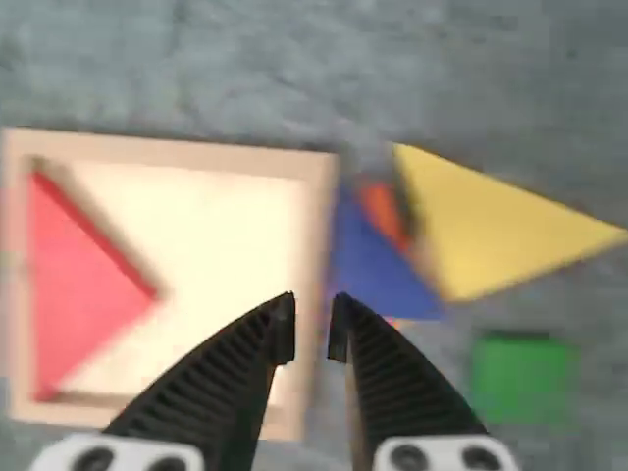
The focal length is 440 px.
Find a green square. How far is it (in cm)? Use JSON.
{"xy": [521, 378], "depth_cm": 18.8}
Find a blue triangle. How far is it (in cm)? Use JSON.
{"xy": [378, 270], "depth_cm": 18.1}
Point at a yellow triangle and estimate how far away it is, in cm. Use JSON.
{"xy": [481, 230], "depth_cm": 17.8}
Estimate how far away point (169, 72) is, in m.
0.171
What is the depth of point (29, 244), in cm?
18.0
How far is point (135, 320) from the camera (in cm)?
18.7
